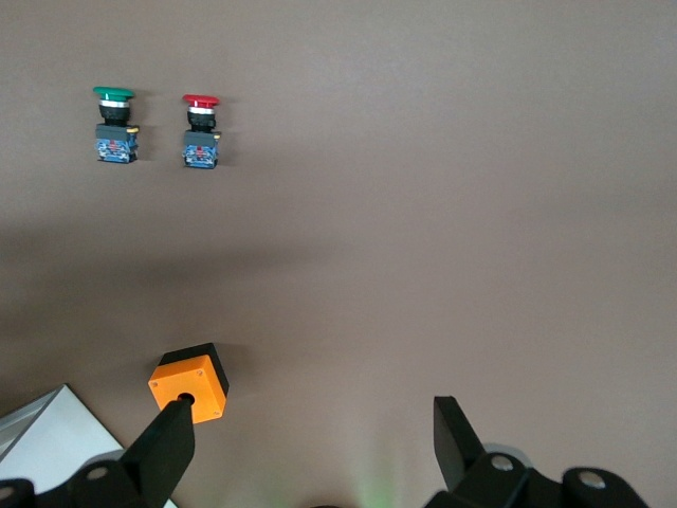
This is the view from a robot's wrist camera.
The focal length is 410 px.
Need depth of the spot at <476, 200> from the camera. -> Looks like 53.7 centimetres.
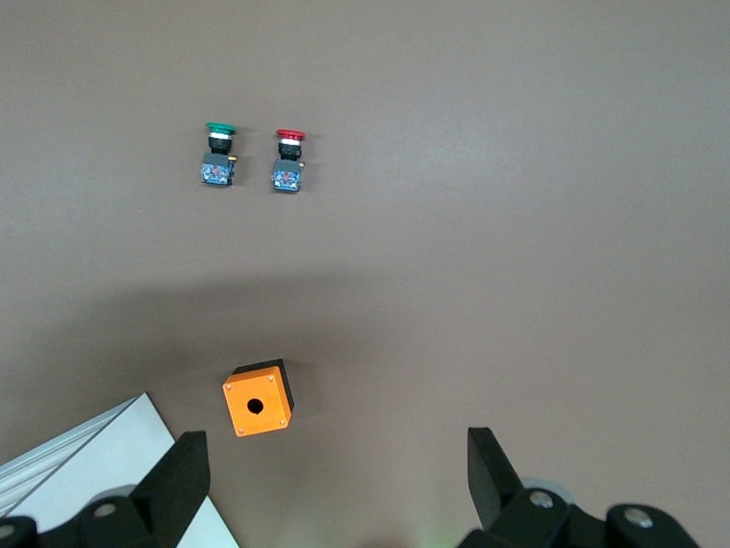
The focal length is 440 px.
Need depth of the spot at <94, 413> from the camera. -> Looks like 65.6 centimetres.
